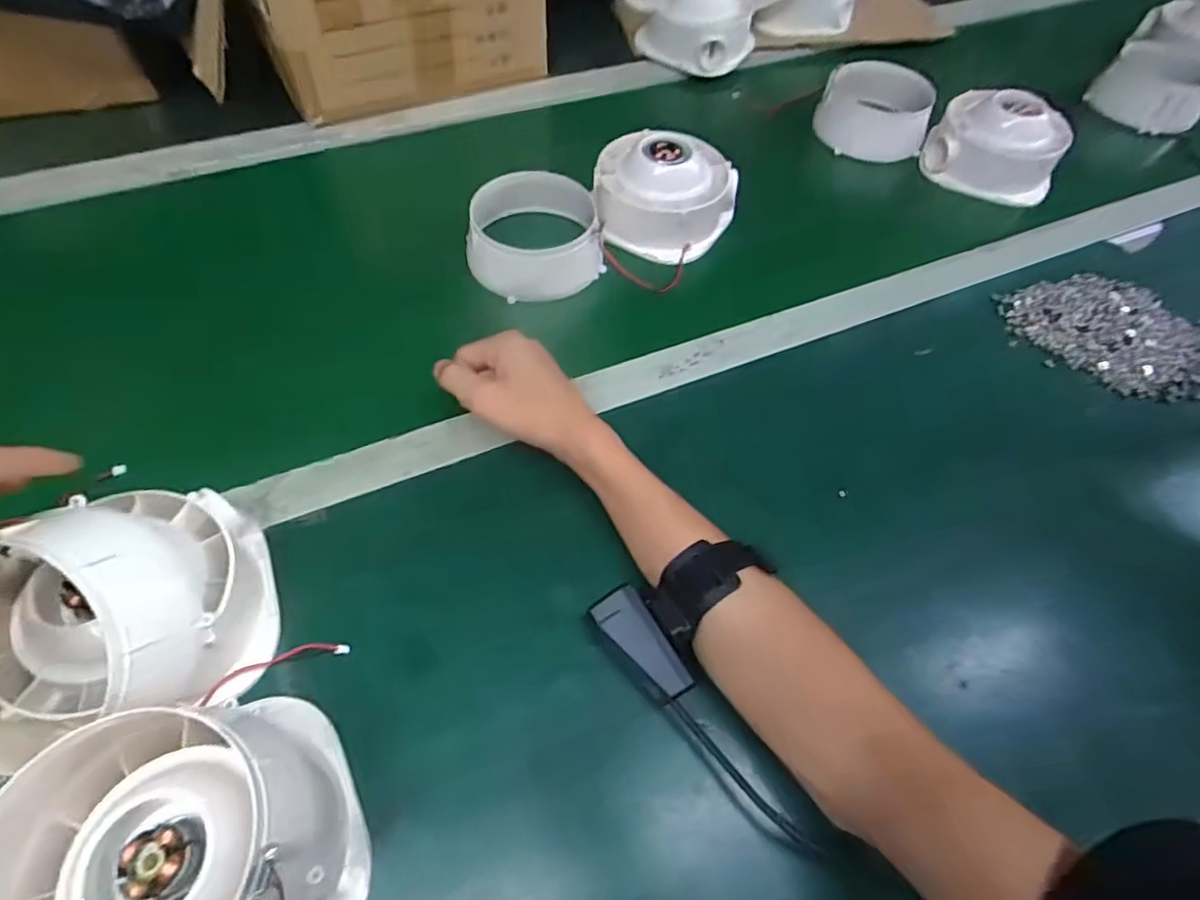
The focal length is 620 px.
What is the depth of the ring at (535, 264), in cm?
57.8
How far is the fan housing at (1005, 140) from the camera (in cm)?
68.5
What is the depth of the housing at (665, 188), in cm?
60.5
